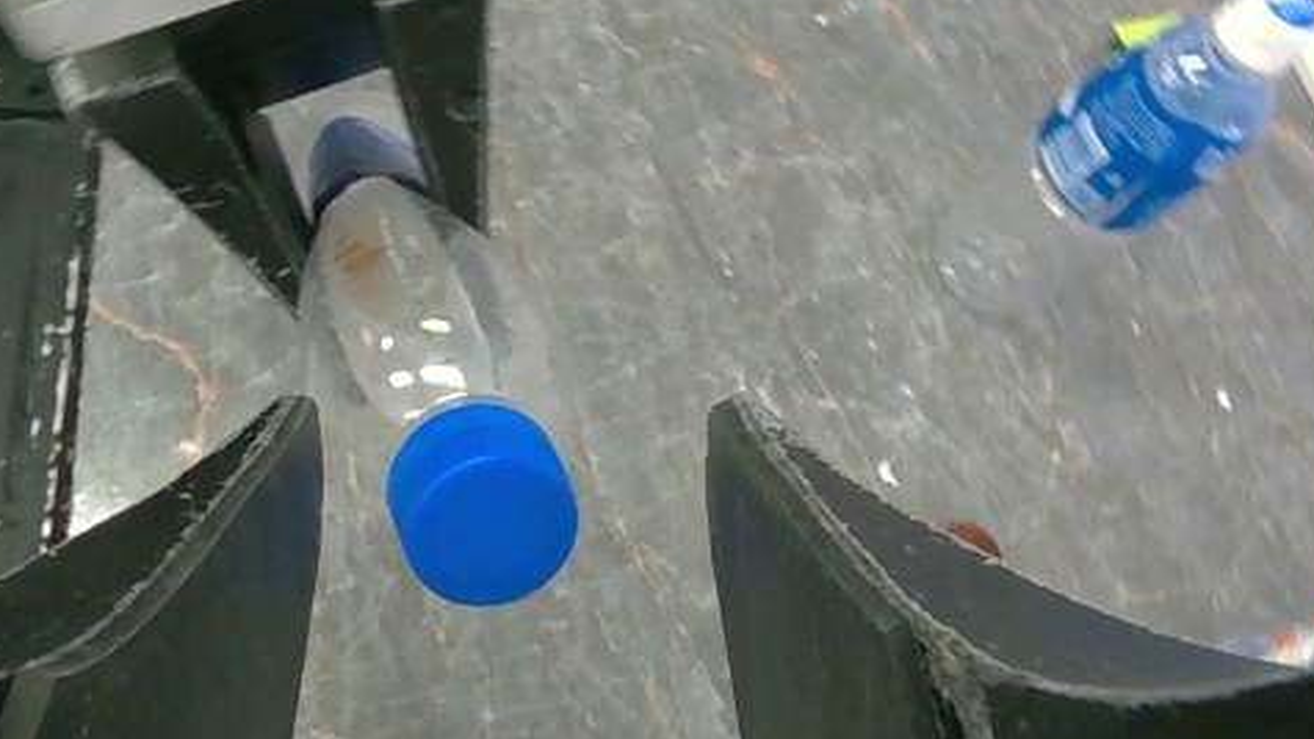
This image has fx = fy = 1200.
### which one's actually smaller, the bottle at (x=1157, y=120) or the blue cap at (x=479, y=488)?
the blue cap

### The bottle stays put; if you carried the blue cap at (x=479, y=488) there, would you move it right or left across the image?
right

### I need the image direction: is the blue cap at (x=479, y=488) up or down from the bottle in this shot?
down

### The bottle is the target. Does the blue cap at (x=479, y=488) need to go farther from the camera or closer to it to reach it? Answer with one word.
farther

